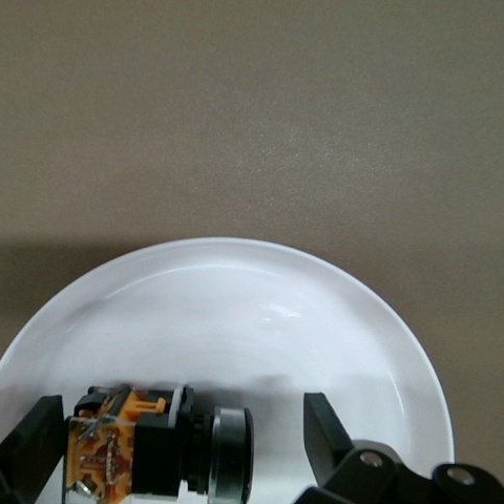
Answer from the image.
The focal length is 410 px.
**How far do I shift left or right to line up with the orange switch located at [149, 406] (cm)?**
Left 1.2 cm

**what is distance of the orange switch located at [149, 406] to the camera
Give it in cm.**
14.9 cm

